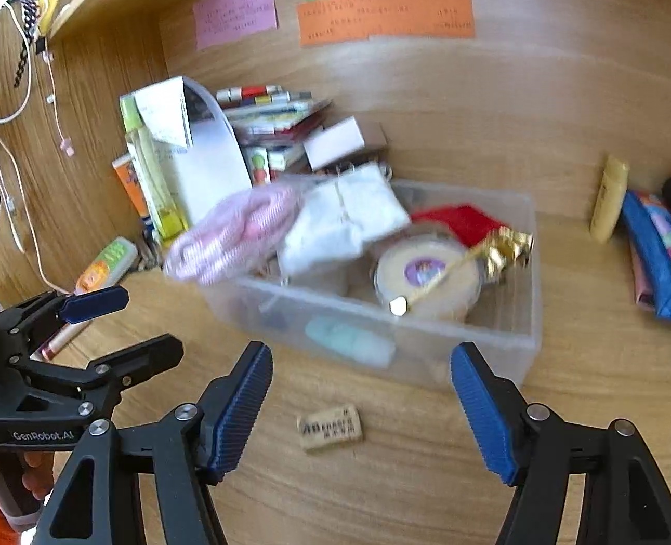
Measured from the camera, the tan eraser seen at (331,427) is 18.5 centimeters away.
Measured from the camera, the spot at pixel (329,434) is 18.1 centimeters away.
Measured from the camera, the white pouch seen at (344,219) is 22.9 centimeters away.
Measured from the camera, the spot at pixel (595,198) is 29.3 centimeters away.
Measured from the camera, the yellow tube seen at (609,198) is 24.6 centimeters away.
